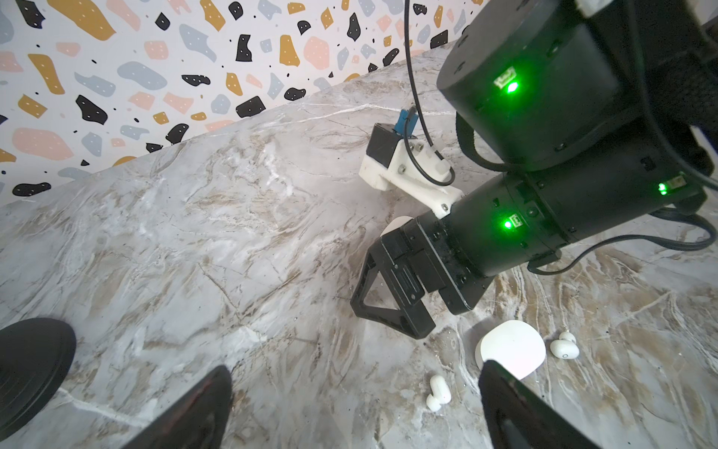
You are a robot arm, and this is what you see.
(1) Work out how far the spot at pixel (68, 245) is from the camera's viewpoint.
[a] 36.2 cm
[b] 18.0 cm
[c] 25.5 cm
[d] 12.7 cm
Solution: [a]
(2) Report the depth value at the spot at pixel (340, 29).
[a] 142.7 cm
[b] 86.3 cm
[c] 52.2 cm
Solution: [c]
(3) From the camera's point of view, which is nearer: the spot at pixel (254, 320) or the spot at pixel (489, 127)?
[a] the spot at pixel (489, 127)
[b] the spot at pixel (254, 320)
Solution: [a]
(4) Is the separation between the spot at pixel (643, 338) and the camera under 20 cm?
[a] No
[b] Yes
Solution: [a]
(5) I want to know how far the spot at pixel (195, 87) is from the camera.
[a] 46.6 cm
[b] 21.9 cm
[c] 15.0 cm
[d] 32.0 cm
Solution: [a]
